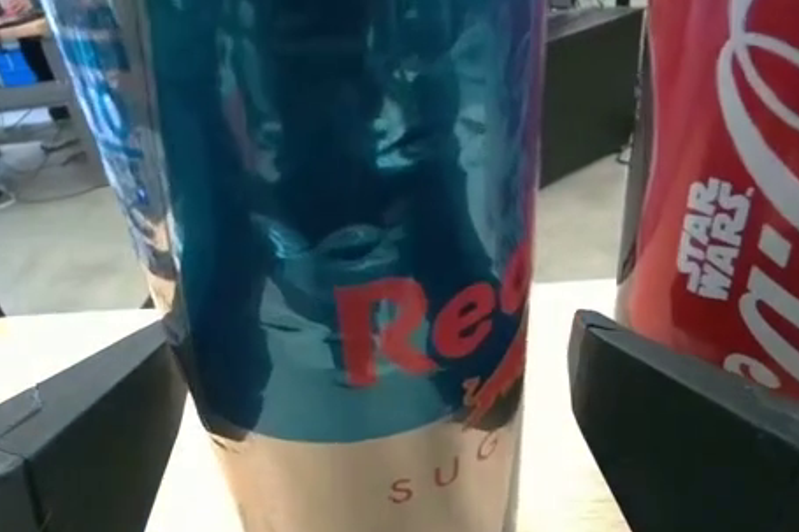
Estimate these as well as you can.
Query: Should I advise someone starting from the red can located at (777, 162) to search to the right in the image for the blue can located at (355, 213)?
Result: no
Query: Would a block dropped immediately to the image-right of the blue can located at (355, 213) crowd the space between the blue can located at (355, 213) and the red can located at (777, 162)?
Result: yes
